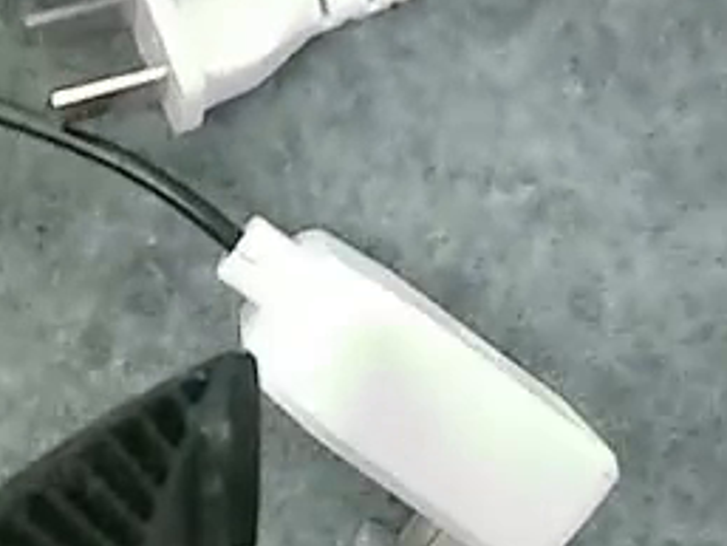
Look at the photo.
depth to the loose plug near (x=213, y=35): 7 inches
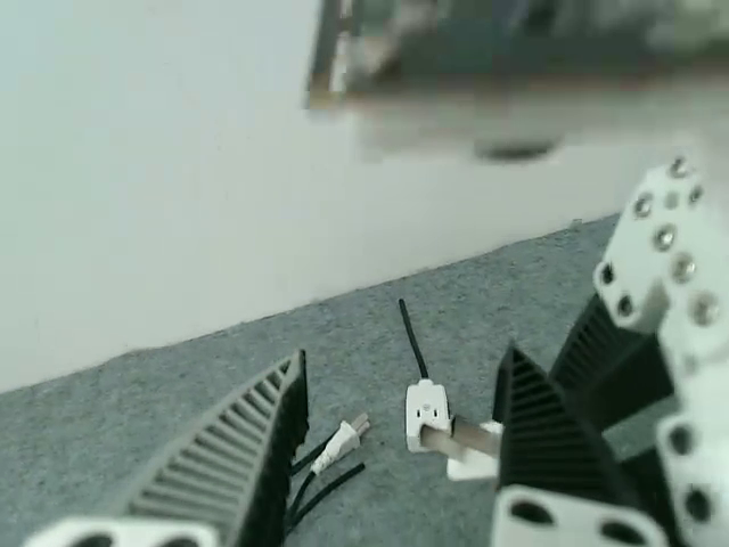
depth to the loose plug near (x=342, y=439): 14 inches
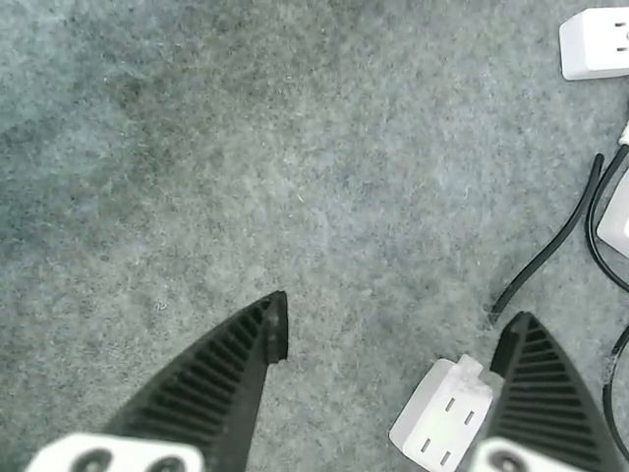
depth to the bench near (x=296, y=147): 8 inches
